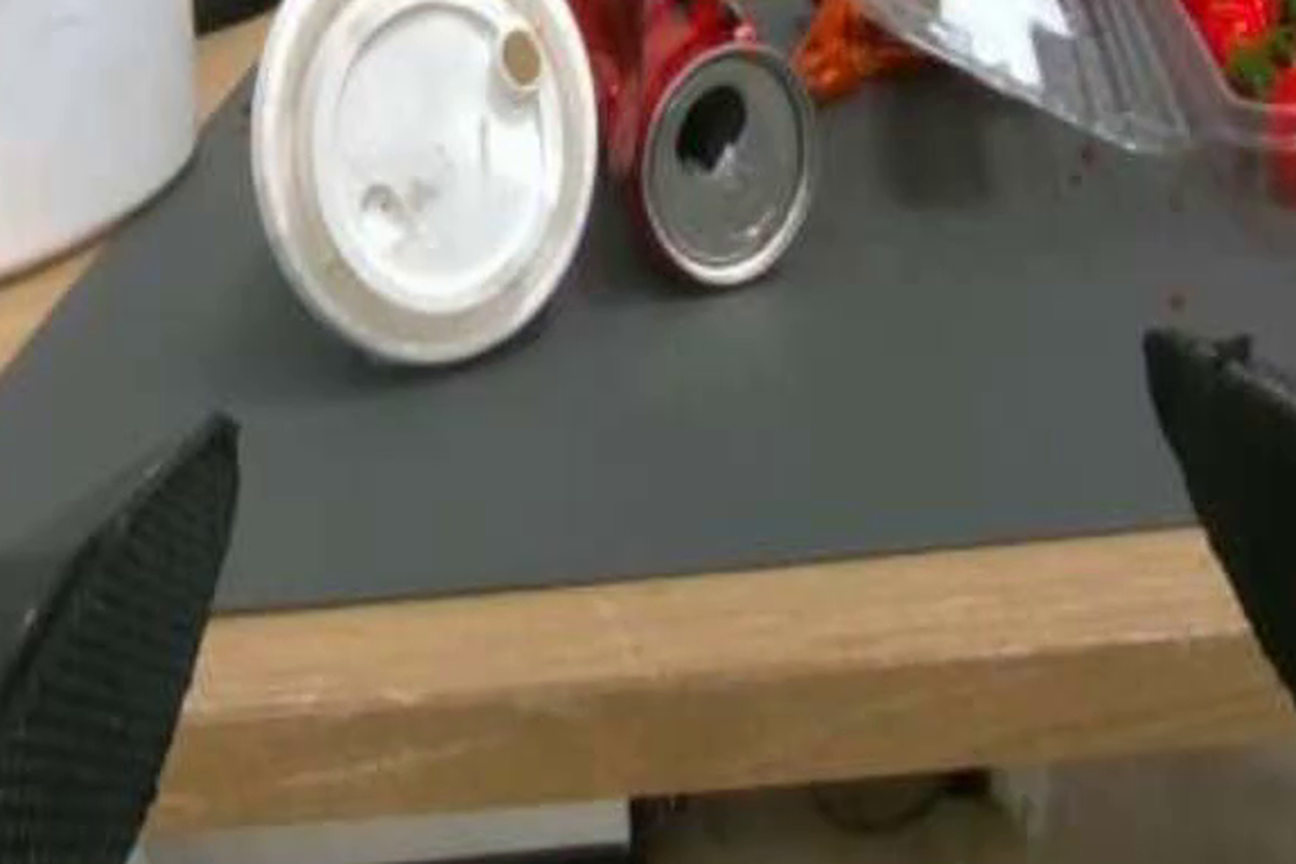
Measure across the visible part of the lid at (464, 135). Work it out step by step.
True span ~ 8.6 cm
Edge pixels: (254, 135), (594, 135)
Span in pixels = 594 - 254 = 340 px
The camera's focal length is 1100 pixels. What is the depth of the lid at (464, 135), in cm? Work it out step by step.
Depth = focal length * true span / span in pixels = 1100 * 8.6 / 340 = 27.8 cm
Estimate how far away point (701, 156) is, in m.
0.315
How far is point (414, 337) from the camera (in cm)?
28.4
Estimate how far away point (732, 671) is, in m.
0.198
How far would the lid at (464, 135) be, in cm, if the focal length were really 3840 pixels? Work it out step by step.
Depth = focal length * true span / span in pixels = 3840 * 8.6 / 340 = 97.1 cm
